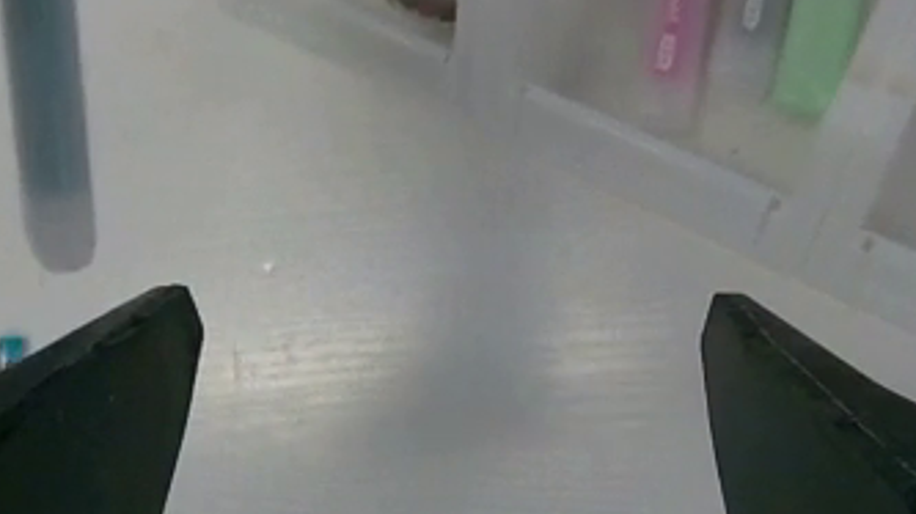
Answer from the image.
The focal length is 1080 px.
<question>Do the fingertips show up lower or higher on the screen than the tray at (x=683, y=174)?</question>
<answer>lower</answer>
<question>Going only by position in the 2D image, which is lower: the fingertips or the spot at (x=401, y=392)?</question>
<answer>the spot at (x=401, y=392)</answer>
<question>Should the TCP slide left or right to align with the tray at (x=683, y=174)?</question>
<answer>right</answer>
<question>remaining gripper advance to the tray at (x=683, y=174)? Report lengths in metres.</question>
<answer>0.142</answer>
